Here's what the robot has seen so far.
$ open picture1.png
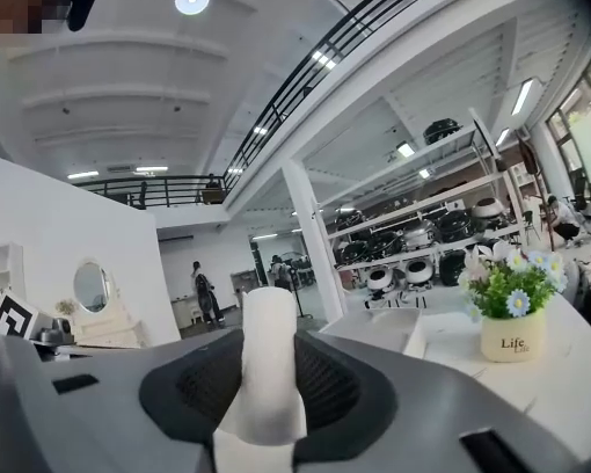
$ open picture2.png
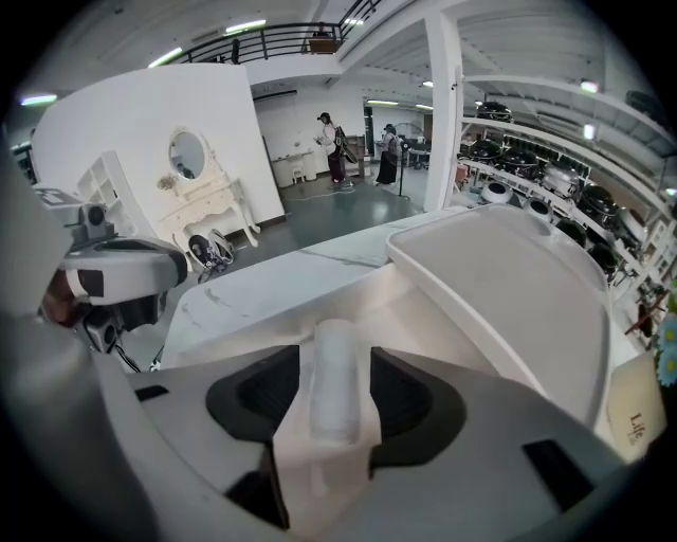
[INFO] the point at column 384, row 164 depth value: 10 feet
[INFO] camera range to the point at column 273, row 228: 7 feet
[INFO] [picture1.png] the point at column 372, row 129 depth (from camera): 8 feet
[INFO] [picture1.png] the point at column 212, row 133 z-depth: 15 feet
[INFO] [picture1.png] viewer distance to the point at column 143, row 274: 5 feet
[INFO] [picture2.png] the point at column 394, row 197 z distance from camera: 8 feet
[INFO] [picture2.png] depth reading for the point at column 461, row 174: 10 feet
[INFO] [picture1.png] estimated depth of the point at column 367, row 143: 9 feet
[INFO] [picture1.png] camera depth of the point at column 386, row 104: 7 feet
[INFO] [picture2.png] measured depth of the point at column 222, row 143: 4 feet
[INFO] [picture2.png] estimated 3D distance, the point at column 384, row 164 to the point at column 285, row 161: 9 feet
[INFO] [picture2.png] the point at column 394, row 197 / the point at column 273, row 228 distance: 6 feet
